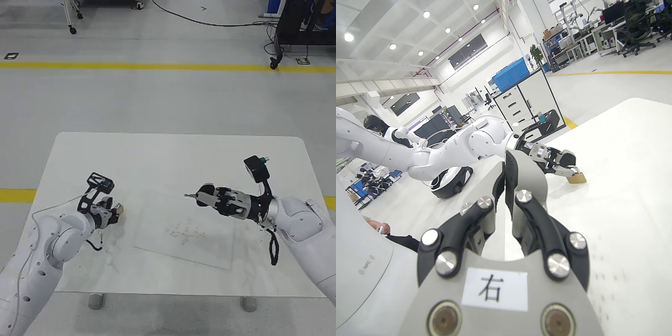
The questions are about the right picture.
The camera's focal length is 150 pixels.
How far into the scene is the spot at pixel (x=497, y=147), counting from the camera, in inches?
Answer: 16.3 in
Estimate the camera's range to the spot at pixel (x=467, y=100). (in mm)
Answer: 6120 mm
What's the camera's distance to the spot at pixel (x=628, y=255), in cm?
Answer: 24.5 cm
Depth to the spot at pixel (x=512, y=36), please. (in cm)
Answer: 591.6 cm
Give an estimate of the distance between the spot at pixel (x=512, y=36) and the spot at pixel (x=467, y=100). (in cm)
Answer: 326.4 cm
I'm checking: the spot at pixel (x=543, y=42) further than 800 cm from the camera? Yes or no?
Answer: No
